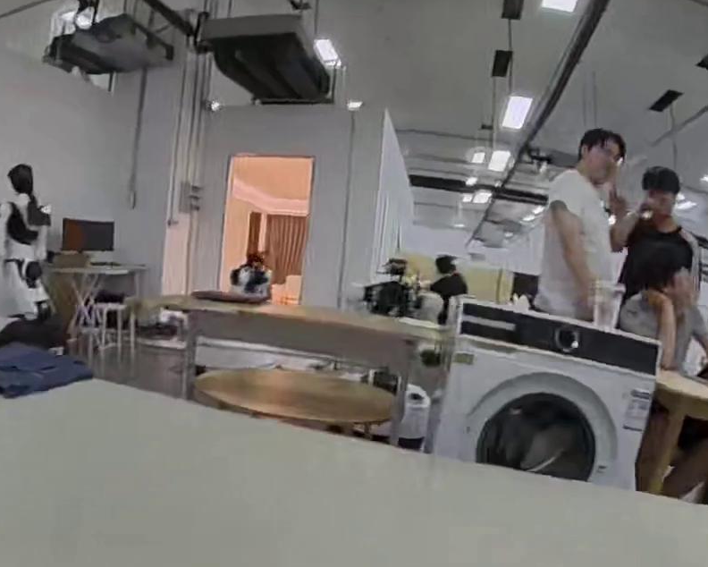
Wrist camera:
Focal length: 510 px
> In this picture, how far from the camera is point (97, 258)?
520 centimeters
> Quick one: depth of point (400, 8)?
724 centimeters
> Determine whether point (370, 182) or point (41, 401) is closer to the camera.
Point (41, 401)
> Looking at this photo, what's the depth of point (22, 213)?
317 centimeters
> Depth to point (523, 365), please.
131 centimeters
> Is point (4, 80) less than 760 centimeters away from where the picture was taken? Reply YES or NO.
YES
